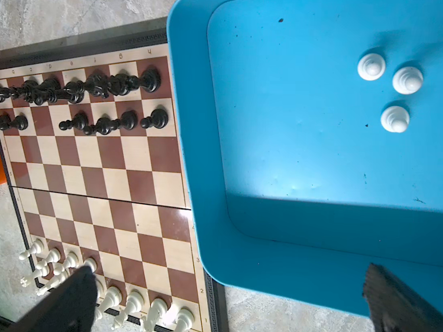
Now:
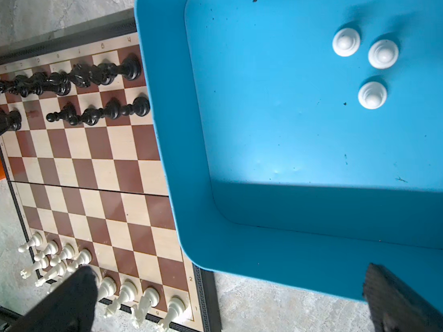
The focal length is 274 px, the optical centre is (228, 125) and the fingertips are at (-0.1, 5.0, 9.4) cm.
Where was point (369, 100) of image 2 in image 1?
[395, 124]
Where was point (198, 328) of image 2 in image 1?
out of view
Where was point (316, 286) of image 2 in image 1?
[326, 301]
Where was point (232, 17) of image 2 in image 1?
[256, 36]
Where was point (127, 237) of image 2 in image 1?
[136, 247]
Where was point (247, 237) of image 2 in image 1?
[263, 251]
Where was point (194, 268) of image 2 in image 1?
[206, 280]
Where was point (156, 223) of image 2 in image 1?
[168, 234]
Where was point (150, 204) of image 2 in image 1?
[163, 215]
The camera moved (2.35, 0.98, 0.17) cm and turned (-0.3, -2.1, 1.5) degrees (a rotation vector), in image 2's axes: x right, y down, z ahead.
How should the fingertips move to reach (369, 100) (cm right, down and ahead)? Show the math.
In image 1: (395, 124)
Lens distortion: small
Without the rotation = (395, 124) rotated by (0.3, 2.1, -1.5) degrees = (409, 118)
Disparity in x = 409 - 369 = 40 px
Pixels from centre = 409 - 228 = 181 px
Depth = (focal length * move right - pixels from centre * move ahead) / disparity = (274 * 2.35 - 181 * 0.17) / 40 = (643.9 - 30.77) / 40 = 613.13 / 40 = 15.3 cm
Right of the camera = (x - centre x) * depth / focal length = (369 - 228) * 15.3 / 274 = 7.9 cm
Down from the camera = (y - centre y) * depth / focal length = (100 - 125) * 15.3 / 274 = -1.4 cm
Offset = (right, down, depth) - fingertips = (7.9, -1.4, 15.3) - (-0.1, 5.0, 9.4) = (8.0, -6.4, 5.9) cm
Between the fingers? no
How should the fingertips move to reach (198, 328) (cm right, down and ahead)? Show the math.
In image 1: out of view, so can't triangulate
Estimated depth ~ 26.7 cm
Right of the camera ~ -2.9 cm
Down from the camera ~ 18.7 cm
Offset = (right, down, depth) - fingertips = (-2.9, 18.7, 26.7) - (-0.1, 5.0, 9.4) = (-2.8, 13.7, 17.3) cm
Between the fingers? no
